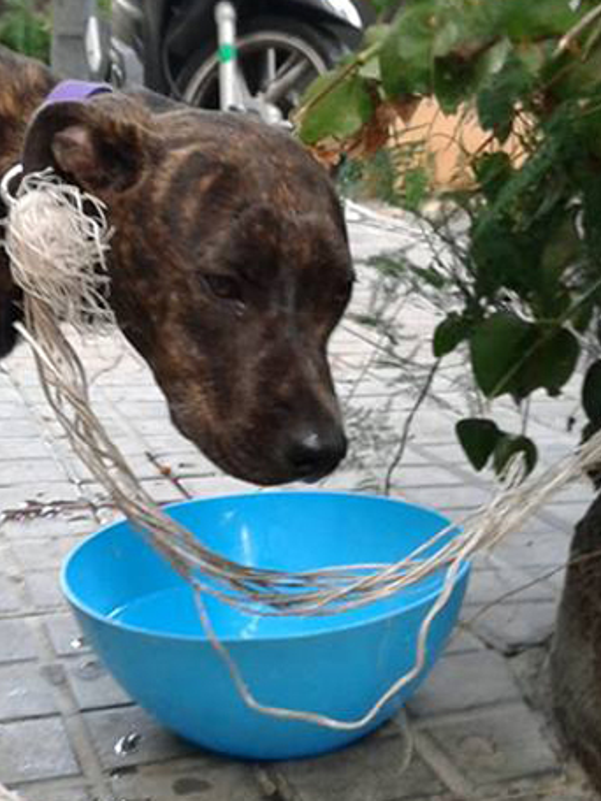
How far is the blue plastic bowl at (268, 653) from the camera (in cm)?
67.8
